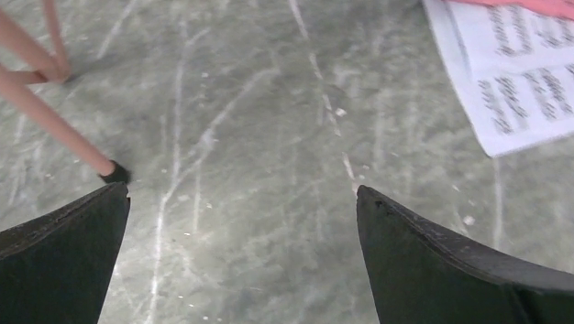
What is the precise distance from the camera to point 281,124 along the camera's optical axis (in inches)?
13.94

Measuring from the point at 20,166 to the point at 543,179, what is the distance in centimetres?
45.8

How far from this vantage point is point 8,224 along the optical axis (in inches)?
12.54

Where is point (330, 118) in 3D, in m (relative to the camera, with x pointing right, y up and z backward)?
(0.038, 0.039, -0.358)

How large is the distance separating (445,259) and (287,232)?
0.257 m

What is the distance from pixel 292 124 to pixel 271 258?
117 millimetres

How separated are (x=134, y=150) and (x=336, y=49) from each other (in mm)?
207

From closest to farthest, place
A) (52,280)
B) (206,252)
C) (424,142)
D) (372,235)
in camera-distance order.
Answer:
1. (52,280)
2. (372,235)
3. (206,252)
4. (424,142)

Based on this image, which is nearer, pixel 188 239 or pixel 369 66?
pixel 188 239

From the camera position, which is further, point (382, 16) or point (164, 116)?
point (382, 16)

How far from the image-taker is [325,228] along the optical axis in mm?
339

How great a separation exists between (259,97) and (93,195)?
0.249m

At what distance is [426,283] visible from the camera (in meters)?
0.092

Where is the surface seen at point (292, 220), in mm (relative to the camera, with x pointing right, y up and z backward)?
(4, -49, -338)

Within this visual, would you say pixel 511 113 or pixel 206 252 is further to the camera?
pixel 511 113

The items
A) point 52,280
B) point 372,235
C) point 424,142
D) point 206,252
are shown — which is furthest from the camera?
point 424,142

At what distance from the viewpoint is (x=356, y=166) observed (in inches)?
13.83

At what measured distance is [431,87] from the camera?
1.218 feet

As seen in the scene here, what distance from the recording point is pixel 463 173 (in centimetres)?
35.7

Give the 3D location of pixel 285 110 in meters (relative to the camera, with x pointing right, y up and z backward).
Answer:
(-0.002, 0.047, -0.357)

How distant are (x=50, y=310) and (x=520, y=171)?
376 millimetres

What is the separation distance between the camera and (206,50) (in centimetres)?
36.3

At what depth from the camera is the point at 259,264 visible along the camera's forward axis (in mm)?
329
